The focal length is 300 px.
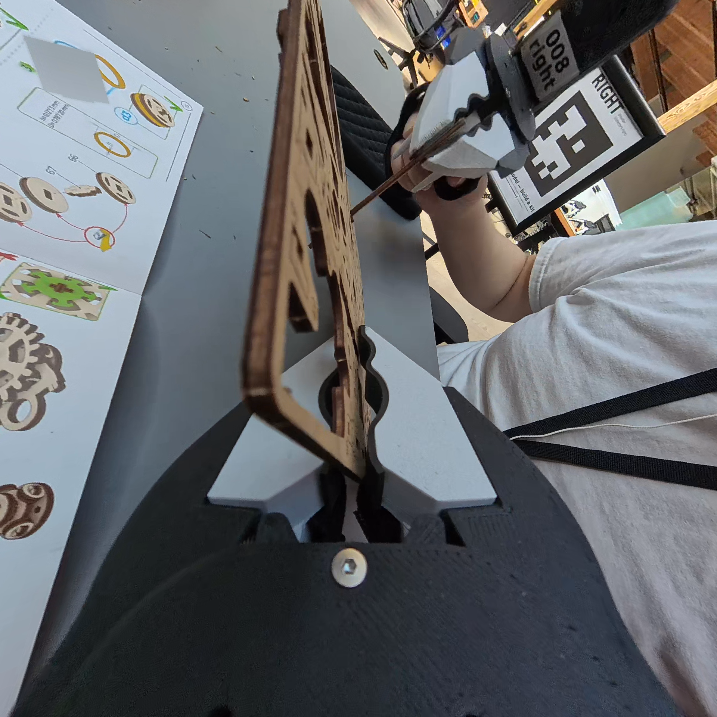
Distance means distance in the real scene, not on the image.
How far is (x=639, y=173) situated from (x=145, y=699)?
7.126m

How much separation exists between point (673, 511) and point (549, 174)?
810mm

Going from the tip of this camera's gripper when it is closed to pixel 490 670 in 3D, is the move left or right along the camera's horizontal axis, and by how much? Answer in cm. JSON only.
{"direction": "right", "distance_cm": 1.8}

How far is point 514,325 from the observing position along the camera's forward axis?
346 mm

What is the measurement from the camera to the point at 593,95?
64.8 centimetres

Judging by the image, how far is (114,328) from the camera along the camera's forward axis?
4.45 inches

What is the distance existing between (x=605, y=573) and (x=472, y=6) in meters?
5.420

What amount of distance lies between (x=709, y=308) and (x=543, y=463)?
0.569ft

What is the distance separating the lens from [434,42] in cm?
290.4

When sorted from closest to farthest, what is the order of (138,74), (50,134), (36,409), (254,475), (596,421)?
1. (254,475)
2. (36,409)
3. (50,134)
4. (138,74)
5. (596,421)

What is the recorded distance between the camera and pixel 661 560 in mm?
196

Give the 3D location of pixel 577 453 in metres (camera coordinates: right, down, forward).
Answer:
(0.178, 0.077, 0.244)

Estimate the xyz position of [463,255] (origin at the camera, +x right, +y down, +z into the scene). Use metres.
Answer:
(0.127, -0.124, 0.365)

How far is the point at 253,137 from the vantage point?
0.743 ft

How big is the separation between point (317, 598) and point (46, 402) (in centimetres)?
10.4

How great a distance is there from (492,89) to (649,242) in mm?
236

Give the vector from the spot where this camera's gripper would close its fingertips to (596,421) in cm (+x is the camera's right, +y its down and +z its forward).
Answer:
(19.4, 6.5, 9.1)

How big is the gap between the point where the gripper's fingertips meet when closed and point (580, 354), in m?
0.235

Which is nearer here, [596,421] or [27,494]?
[27,494]

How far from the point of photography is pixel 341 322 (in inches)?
3.44

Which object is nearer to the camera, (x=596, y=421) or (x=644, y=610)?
(x=644, y=610)

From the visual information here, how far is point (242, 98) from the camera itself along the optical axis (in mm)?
234

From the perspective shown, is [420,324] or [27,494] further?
[420,324]

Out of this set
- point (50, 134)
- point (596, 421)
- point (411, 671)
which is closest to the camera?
point (411, 671)

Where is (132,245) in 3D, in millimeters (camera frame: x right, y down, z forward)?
(-104, -52, 138)

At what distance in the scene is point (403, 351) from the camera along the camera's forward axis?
0.268m

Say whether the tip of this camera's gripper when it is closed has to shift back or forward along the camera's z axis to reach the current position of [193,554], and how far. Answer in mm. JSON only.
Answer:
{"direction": "back", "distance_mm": 97}
